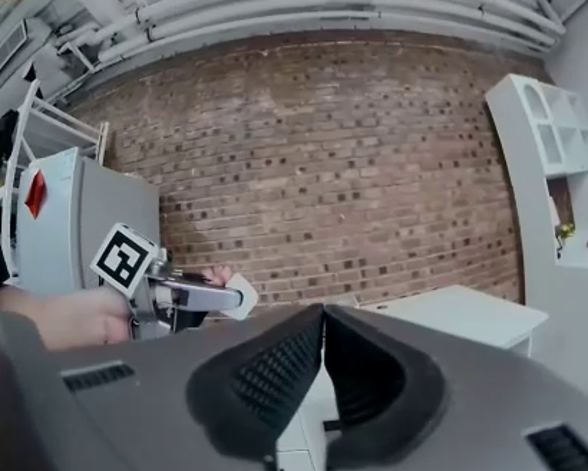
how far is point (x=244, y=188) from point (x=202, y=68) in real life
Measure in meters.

Straight line: 0.935 meters.

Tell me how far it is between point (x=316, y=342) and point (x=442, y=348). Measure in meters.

It's about 0.059 meters.

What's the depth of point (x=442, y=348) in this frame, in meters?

Close to 0.063 meters.

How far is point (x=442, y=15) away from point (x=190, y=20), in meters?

Estimated: 1.755 meters.

